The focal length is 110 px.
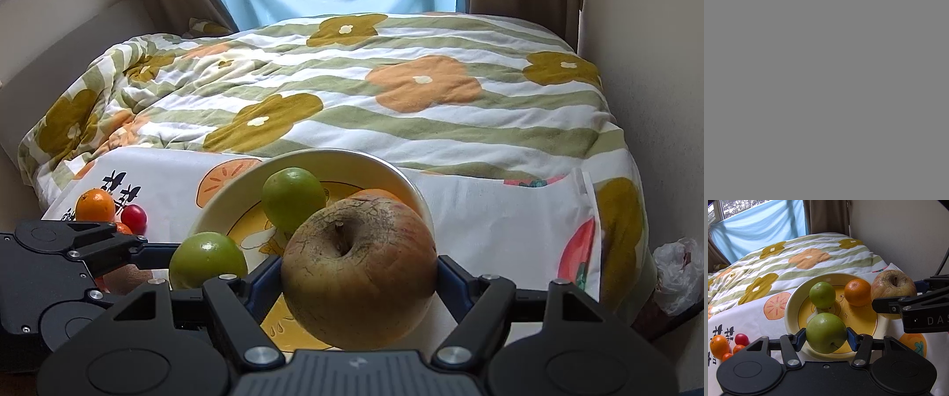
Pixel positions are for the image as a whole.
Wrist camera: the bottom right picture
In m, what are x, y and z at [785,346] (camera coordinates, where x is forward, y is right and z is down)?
(0.083, -0.033, 0.034)

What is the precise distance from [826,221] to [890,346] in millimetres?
1431

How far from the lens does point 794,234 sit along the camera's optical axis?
4.036 feet

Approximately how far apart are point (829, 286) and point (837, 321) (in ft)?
0.327

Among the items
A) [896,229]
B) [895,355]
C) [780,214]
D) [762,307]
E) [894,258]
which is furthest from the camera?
[780,214]

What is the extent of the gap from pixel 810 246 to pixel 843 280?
75.2cm

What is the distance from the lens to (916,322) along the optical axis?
6.1 centimetres

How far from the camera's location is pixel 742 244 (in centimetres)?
100.2

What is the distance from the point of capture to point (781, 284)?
1.855 ft

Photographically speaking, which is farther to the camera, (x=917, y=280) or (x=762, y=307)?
(x=917, y=280)

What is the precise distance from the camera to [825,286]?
0.211m

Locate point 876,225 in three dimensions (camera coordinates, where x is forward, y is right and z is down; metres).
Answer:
(0.734, 0.442, -0.694)

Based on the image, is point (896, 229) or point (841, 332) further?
point (896, 229)

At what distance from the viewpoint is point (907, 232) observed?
490mm

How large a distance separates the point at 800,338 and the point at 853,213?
4.493 ft

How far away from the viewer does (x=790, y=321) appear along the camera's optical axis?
19.5 cm

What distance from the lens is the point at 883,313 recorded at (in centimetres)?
11.4
